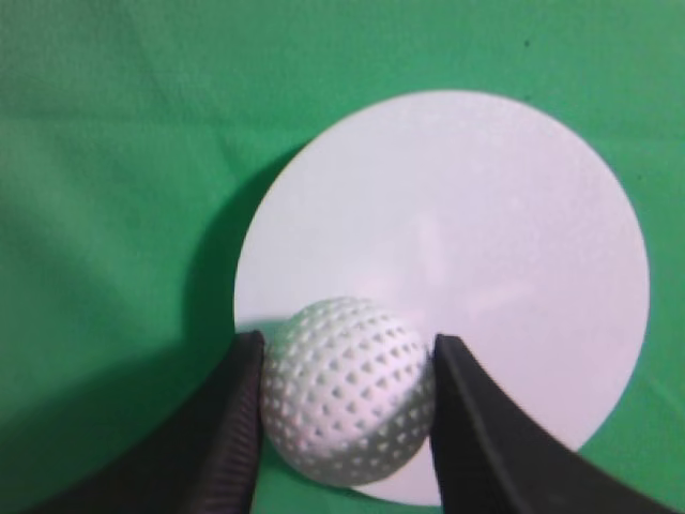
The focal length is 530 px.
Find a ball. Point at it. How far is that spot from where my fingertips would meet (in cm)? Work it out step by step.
Where the fingertips would meet: pixel (352, 378), depth: about 12.0 cm
Ball: pixel (348, 402), depth: about 9.5 cm
Ahead = object depth - fingertip depth = 9.5 - 12.0 = -2.5 cm
Right of the fingertips: about -0.1 cm
Down from the fingertips: about -0.2 cm
Distance = sqrt(ahead^2 + right^2 + down^2) = sqrt((-2.5)^2 + (-0.1)^2 + (-0.2)^2) = 2.5 cm
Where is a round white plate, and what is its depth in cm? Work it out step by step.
Location: (455, 208)
Edges: (278, 180), (648, 312)
Size in the image = sqrt((648 - 278)^2 + (312 - 180)^2) = 393 px
Real size: about 11.3 cm
Depth = focal length * real size / size in the image = 530 * 11.3 / 393 = 15.2 cm
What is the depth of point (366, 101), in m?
0.16
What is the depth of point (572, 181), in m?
0.15
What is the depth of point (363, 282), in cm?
15.3
